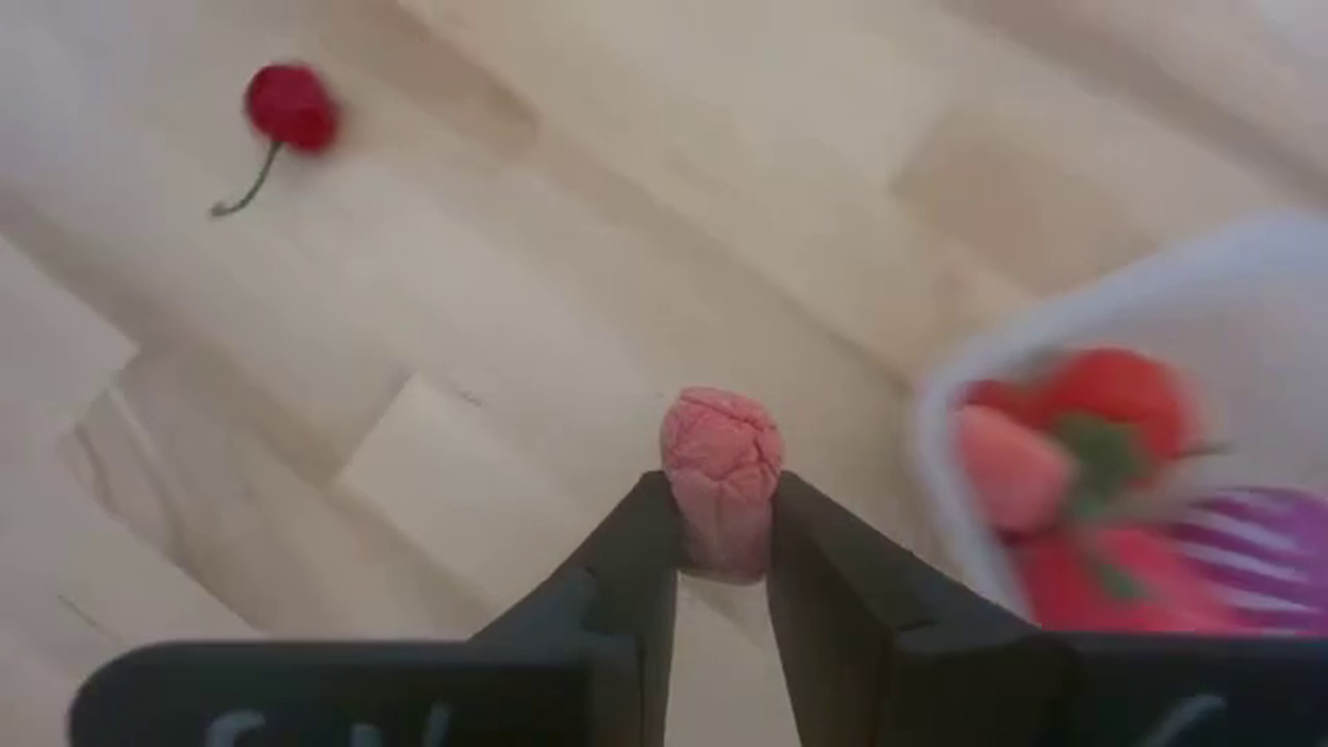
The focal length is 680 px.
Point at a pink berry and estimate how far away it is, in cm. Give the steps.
Position in the image: (723, 467)
Edges: (671, 486), (777, 486)
Size in the image = 777 - 671 = 106 px
Real size ≈ 1.6 cm
Depth = focal length × real size / size in the image = 680 × 1.6 / 106 = 10.3 cm
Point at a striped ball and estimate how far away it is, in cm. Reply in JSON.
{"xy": [1246, 534], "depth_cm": 17.1}
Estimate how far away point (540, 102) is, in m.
0.23
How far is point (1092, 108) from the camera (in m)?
0.22
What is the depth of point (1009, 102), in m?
0.22
